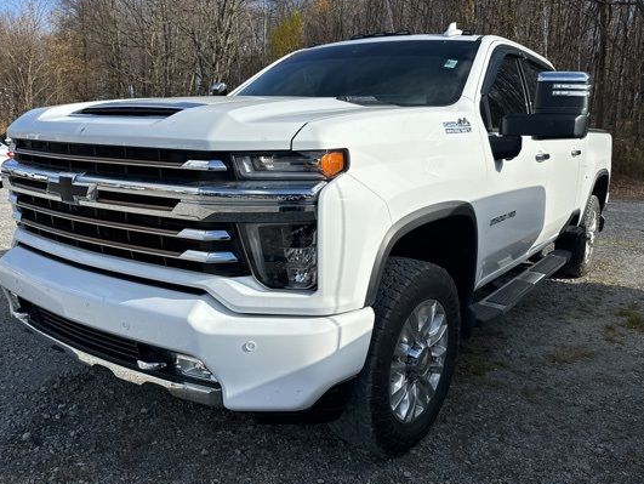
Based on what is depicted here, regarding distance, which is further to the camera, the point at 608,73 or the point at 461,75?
the point at 608,73

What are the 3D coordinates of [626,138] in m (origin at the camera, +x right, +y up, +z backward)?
(8.40, 2.84, -16.35)

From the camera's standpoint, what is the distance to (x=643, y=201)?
12.4 m

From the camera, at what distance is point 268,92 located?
3.87 metres

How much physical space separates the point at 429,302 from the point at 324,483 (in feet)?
2.98

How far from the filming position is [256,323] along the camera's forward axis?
2.06 meters

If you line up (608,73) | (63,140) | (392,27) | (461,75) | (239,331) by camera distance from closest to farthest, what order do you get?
1. (239,331)
2. (63,140)
3. (461,75)
4. (608,73)
5. (392,27)

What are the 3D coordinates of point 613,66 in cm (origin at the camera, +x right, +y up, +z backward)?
(954, 576, -1946)

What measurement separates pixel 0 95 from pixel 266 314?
34525 mm

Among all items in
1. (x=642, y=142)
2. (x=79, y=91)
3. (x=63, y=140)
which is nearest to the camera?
(x=63, y=140)

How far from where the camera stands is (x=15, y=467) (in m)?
2.58

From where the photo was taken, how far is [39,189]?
8.85 feet

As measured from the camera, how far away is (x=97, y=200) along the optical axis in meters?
2.36

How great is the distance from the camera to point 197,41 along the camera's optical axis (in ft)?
65.4

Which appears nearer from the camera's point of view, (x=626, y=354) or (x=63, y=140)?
(x=63, y=140)

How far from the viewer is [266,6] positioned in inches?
1024

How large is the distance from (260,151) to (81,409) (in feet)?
6.18

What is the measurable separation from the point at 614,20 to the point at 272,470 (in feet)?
71.5

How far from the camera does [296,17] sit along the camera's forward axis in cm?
3537

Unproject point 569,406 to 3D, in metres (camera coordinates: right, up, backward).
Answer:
(1.34, -0.90, -3.20)

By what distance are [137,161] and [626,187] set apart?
14.5 metres

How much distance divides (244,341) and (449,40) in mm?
2616
